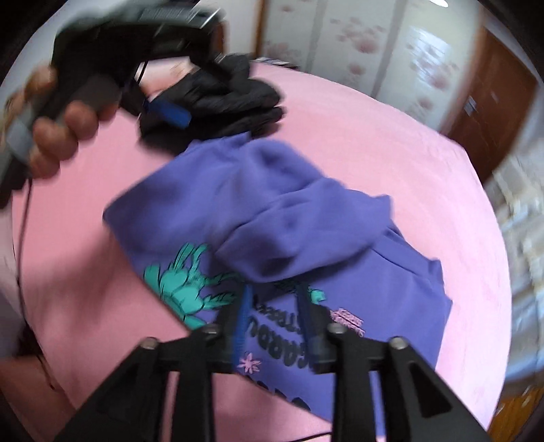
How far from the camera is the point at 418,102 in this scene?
122.0 cm

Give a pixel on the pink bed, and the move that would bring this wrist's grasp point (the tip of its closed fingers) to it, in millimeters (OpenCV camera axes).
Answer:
[374,135], offset (330, -353, 439)

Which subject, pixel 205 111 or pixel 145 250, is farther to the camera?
pixel 205 111

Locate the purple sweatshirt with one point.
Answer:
(238,204)

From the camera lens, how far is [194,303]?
0.661ft

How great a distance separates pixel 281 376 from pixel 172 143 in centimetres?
43.9

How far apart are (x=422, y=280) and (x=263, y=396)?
25.6 centimetres

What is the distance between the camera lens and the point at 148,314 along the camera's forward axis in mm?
189

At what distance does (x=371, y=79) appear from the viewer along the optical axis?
4.369 feet

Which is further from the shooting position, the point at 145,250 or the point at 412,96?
the point at 412,96

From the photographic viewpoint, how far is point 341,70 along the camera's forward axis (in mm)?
1425

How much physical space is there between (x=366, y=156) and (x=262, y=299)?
0.445 meters

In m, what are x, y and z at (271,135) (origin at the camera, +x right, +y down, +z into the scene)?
(-0.005, -0.233, 0.460)

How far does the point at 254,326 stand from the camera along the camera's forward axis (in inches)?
7.54

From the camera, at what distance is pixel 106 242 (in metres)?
0.234

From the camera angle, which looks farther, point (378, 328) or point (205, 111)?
point (205, 111)

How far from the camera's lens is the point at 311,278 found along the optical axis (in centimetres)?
23.0

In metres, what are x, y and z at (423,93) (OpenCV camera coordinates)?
(1.308, -1.207, 1.128)

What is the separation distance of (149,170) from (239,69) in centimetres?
28.9
